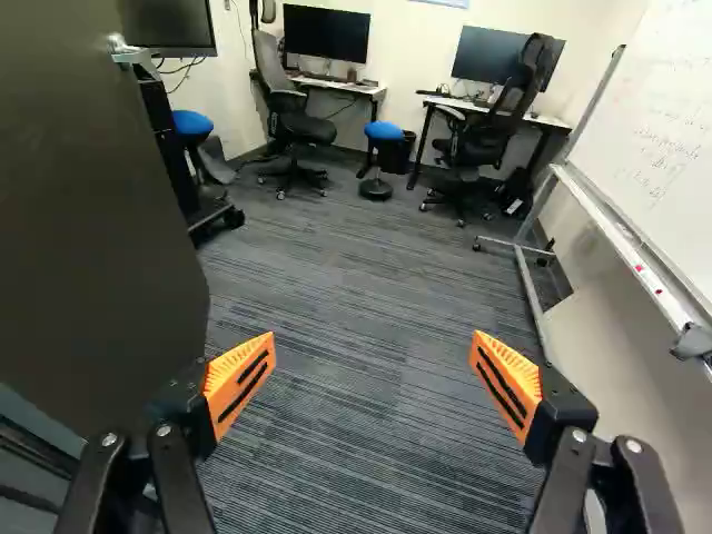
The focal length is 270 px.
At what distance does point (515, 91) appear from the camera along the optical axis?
1.692 meters

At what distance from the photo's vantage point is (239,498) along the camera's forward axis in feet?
2.584

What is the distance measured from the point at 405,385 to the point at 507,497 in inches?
19.26

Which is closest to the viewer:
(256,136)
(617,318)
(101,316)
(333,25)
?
(101,316)

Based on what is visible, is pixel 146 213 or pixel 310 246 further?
pixel 310 246

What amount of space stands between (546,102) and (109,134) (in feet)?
10.626

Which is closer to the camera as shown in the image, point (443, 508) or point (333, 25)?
point (443, 508)

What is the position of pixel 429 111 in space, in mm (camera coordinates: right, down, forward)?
(604, -1561, 2477)

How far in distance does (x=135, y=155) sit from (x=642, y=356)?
1.683m

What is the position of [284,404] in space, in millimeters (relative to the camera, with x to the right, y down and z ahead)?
(-313, 487, 1011)

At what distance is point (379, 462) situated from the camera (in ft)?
2.971

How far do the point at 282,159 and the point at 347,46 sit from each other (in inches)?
48.31

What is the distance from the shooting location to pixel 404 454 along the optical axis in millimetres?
931

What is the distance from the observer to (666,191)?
781mm

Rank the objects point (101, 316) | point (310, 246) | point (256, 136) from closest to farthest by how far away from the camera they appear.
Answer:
1. point (101, 316)
2. point (310, 246)
3. point (256, 136)

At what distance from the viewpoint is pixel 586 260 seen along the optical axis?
1513 mm

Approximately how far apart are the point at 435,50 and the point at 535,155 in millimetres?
1379

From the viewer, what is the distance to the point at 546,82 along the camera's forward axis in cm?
216.2

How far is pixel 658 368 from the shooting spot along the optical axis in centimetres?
78.8

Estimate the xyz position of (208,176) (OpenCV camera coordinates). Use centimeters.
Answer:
(-132.6, -85.6, 222.2)

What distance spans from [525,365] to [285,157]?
3.313 m

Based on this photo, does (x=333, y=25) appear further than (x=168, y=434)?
Yes

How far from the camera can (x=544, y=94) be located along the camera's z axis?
2426 millimetres
